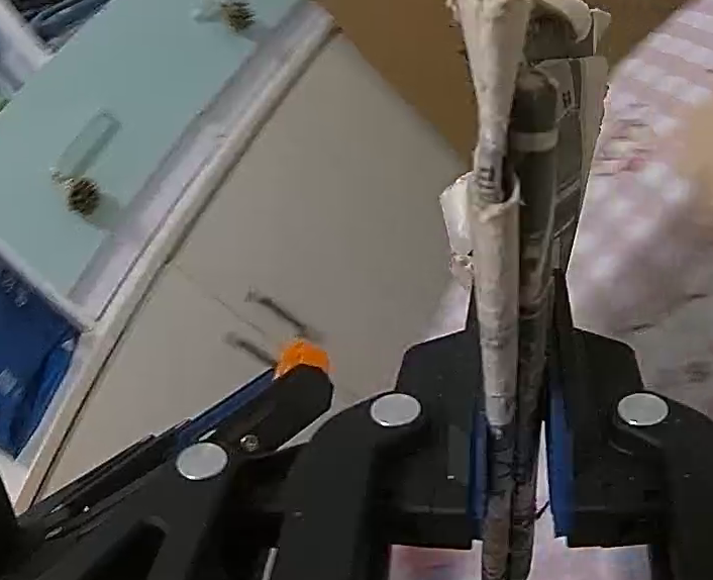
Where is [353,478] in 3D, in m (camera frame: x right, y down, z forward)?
(-0.001, 0.024, 0.076)

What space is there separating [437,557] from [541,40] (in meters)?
0.23

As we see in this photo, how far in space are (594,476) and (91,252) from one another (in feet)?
2.89

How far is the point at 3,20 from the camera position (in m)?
0.79

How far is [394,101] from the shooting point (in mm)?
1091

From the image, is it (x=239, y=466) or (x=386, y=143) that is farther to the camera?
(x=386, y=143)

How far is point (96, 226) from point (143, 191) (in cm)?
9.8

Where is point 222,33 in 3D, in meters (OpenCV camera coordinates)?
(-0.246, -0.419, 0.994)

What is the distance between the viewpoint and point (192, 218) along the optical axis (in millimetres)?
842

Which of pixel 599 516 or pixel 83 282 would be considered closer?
pixel 599 516

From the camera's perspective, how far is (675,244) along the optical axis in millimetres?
239

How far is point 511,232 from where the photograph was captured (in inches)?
2.73

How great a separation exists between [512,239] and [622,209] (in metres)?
0.24

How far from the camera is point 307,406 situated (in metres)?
0.21

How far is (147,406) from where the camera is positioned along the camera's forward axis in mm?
766

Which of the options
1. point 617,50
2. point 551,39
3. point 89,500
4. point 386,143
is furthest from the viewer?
point 386,143

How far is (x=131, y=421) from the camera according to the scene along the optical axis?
751 mm

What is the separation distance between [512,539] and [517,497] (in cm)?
1.1

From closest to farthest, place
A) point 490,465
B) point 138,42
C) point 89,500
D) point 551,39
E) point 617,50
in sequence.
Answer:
point 551,39 → point 490,465 → point 89,500 → point 617,50 → point 138,42

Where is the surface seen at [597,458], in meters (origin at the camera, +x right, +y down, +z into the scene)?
(0.030, 0.024, 0.077)

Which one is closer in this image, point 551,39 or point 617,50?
point 551,39

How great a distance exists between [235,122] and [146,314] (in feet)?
1.24

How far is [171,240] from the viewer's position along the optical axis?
81.9cm
